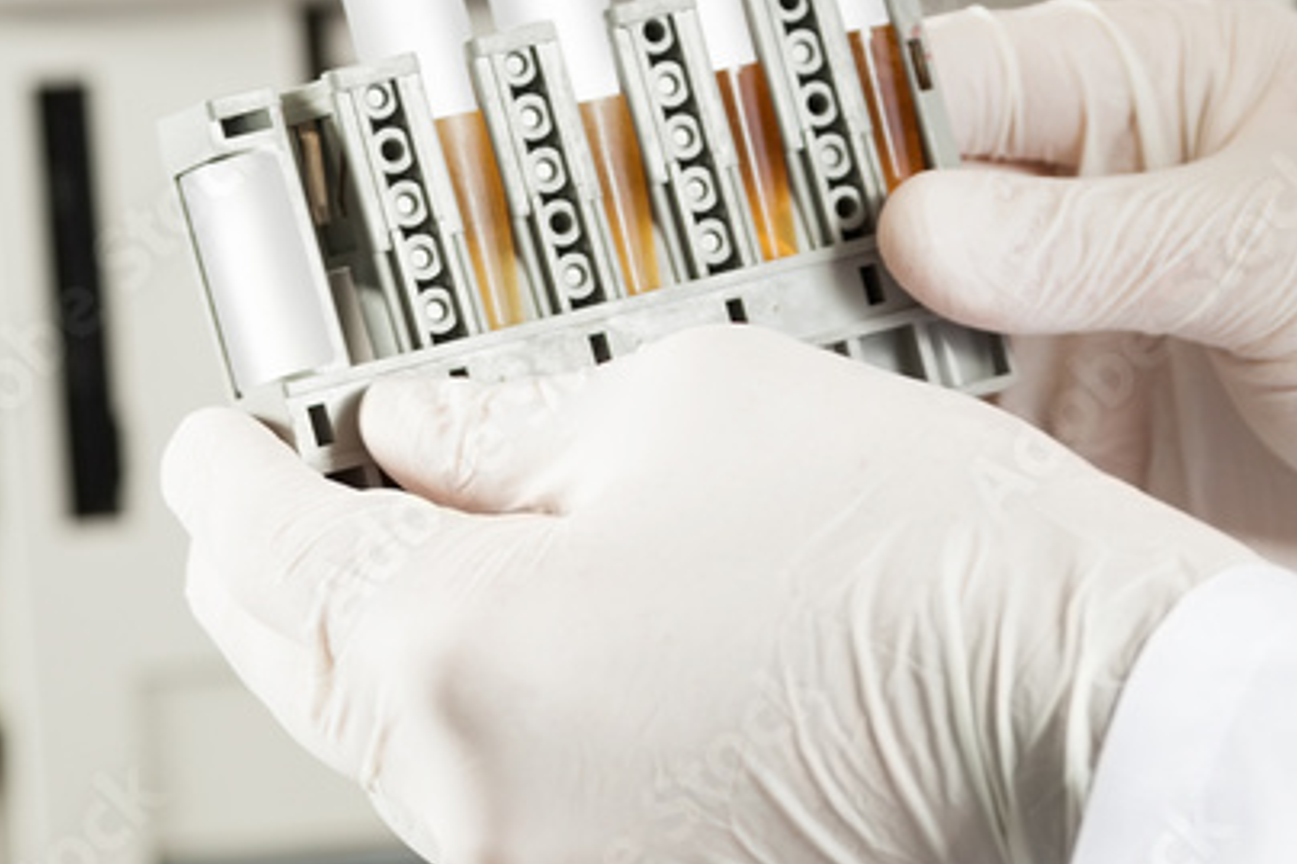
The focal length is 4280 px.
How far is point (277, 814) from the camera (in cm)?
97.2
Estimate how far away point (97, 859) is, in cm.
96.5
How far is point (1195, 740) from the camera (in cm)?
63.3
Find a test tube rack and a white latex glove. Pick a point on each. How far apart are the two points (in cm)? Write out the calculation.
Test tube rack: at (557, 210), depth ≈ 67.1 cm
White latex glove: at (704, 653), depth ≈ 65.5 cm
Offset in the image plane ≈ 7.2 cm
Depth offset = 67.1 - 65.5 = 1.6 cm
Distance = √(offset in the image plane² + depth offset²) = √(7.2² + 1.6²) = 7.4 cm
